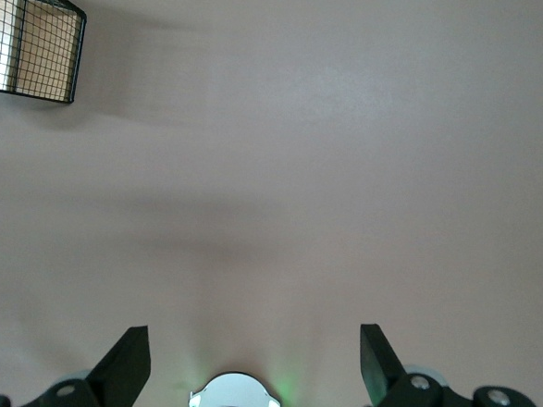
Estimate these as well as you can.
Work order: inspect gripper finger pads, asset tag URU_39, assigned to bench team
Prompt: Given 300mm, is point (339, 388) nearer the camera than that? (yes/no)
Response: no

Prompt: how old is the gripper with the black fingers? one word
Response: Unknown

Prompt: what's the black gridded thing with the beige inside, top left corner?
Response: Looks like a lined wire basket

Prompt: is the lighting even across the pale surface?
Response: No, there are soft shadows on it and a faint green glow near the bottom.

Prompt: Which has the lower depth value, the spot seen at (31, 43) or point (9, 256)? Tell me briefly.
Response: Going with the spot seen at (31, 43).

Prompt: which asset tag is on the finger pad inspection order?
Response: The asset tag is URU_39.

